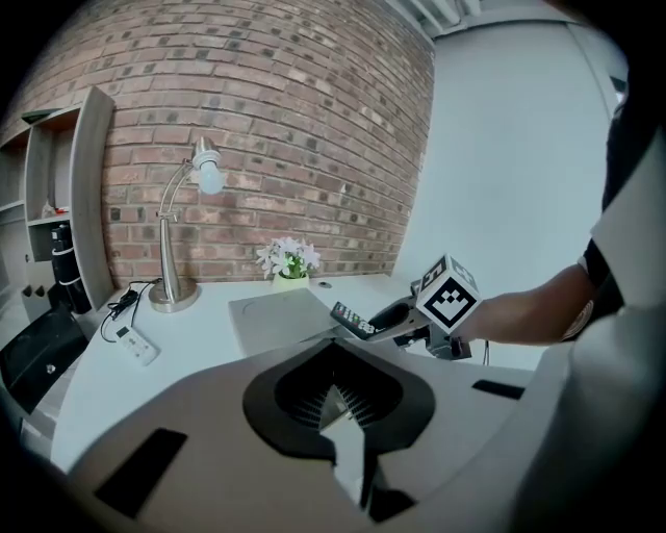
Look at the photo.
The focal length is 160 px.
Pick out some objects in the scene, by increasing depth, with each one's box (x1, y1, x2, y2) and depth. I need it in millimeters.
1. gray laptop: [229, 288, 338, 357]; 342 mm
2. white flower pot: [272, 274, 309, 293]; 483 mm

